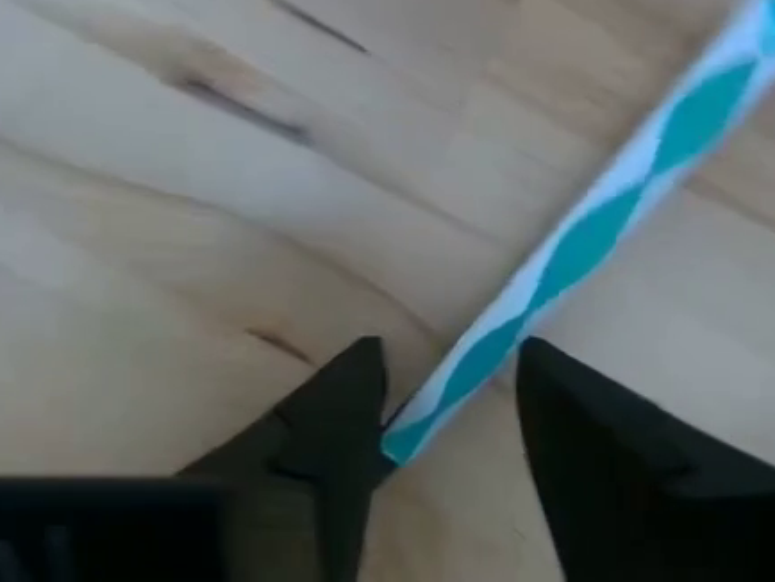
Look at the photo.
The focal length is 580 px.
Relative to the gripper's current aim, how far over and up or down is the striped-handled utensil seen at column 600, row 232?
0.026 m to the right, 0.024 m up

Give me the range from the camera to the striped-handled utensil seen at column 600, row 232.
0.104 m

